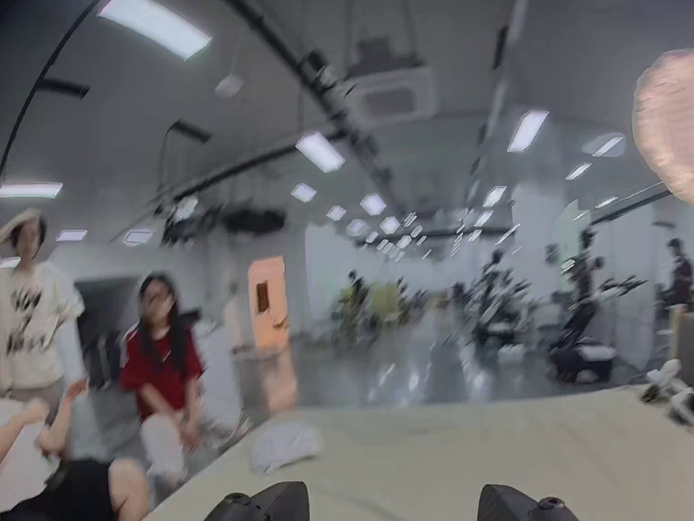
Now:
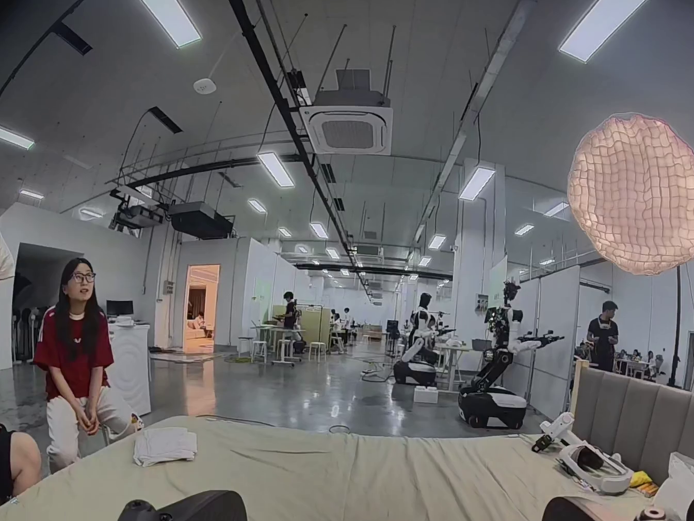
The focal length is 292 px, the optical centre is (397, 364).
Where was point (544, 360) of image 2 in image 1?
[626, 307]
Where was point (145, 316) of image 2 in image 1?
[215, 321]
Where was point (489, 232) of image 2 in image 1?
[544, 179]
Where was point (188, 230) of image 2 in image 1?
[241, 230]
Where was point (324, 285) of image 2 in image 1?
[385, 259]
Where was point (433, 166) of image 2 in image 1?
[475, 120]
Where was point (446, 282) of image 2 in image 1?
[507, 236]
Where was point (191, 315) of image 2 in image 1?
[259, 311]
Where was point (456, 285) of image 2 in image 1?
[519, 238]
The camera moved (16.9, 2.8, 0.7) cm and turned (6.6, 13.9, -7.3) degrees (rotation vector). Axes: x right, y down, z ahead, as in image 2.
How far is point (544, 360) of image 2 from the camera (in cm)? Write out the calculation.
In image 1: (626, 307)
Lens distortion: too large to triangulate
Estimated depth: about 332.2 cm
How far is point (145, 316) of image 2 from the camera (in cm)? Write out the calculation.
In image 1: (215, 321)
Lens distortion: too large to triangulate
Estimated depth: about 527.4 cm
